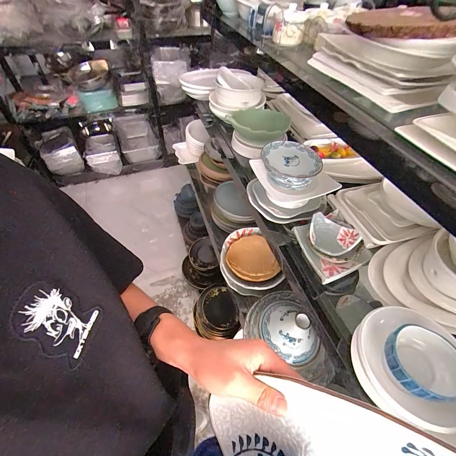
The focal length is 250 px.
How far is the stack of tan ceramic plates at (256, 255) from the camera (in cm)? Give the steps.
Opposite edges: (239, 238), (263, 281)
Physical span ≈ 19.1 cm
Apparent span = √((263 − 239)² + (281 − 238)²) = 49 px
Distance = focal length × physical span / apparent span = 250 × 19.1 / 49 = 97.4 cm
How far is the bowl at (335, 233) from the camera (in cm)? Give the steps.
Opposite edges: (309, 224), (359, 246)
Physical span ≈ 13.8 cm
Apparent span = √((359 − 309)² + (246 − 224)²) = 55 px
Distance = focal length × physical span / apparent span = 250 × 13.8 / 55 = 62.7 cm
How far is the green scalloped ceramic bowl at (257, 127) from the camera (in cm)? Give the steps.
Opposite edges: (231, 124), (290, 124)
Physical span ≈ 22.2 cm
Apparent span = 290 − 231 = 59 px
Distance = focal length × physical span / apparent span = 250 × 22.2 / 59 = 94.1 cm
